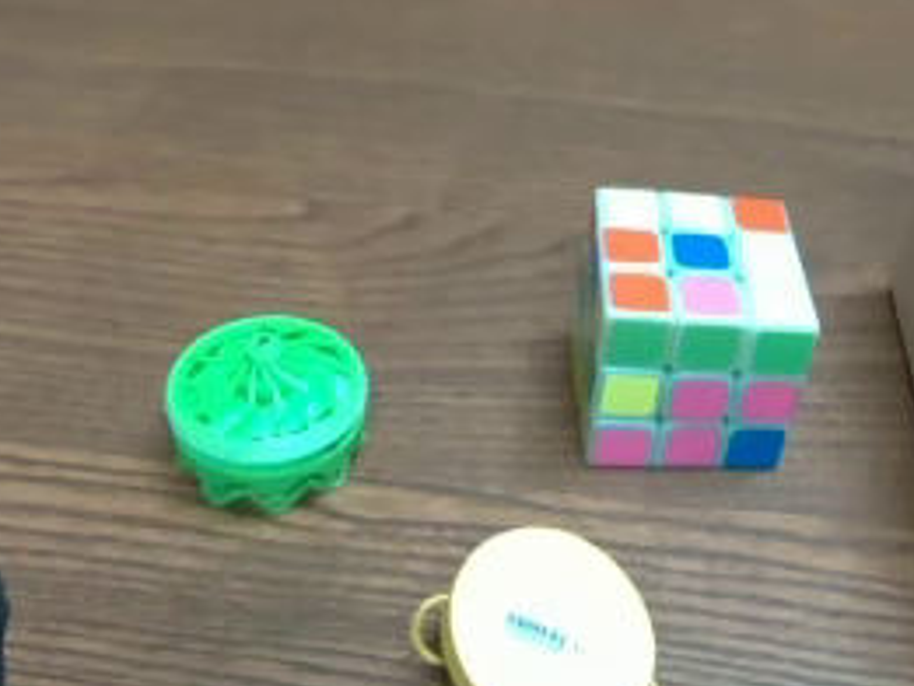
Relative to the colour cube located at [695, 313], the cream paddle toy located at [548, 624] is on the left in the image.
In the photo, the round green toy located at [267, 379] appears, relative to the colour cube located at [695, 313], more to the left.
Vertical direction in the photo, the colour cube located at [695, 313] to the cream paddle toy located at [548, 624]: down.
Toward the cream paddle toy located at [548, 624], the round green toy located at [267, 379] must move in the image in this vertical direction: down.
